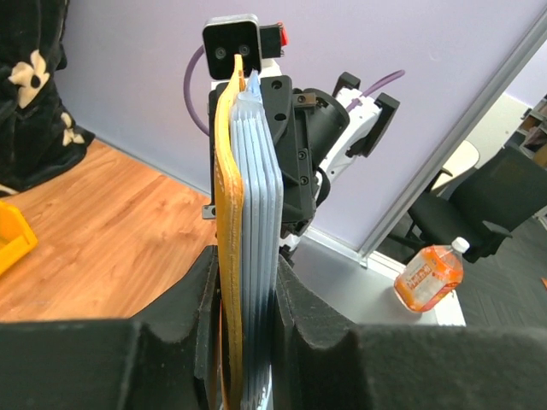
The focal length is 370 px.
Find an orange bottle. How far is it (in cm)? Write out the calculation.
Pixel: (432, 275)
Edges: (401, 301), (467, 243)
Apparent span = sqrt((467 - 401)^2 + (301 - 243)^2) = 88 px
Physical span ≈ 20.0 cm
Depth = focal length * physical span / apparent span = 370 * 20.0 / 88 = 84.1 cm
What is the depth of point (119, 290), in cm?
62.1
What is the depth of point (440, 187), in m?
2.647
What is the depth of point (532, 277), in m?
3.328
